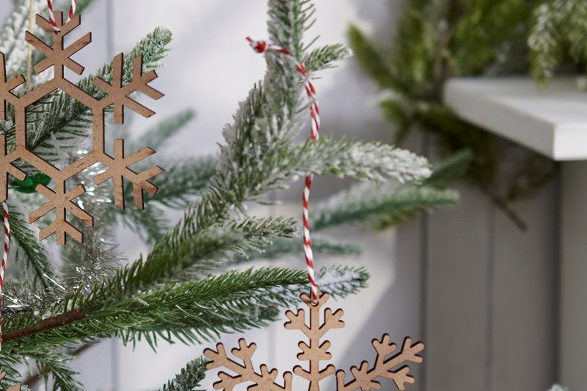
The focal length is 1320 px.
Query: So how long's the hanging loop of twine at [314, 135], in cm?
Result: I make the hanging loop of twine at [314, 135] about 10.6 cm.
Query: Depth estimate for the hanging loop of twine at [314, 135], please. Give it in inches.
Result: 21.4 in.
